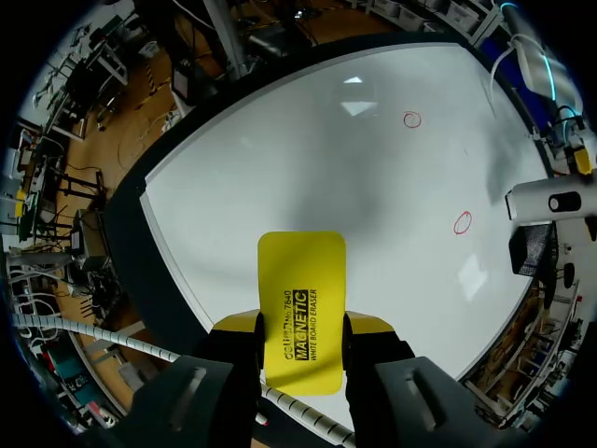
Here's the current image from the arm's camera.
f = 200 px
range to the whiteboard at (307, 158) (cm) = 21.6
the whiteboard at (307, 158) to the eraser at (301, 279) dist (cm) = 16.1
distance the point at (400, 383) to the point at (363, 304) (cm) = 17.4
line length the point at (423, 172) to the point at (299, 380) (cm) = 25.4
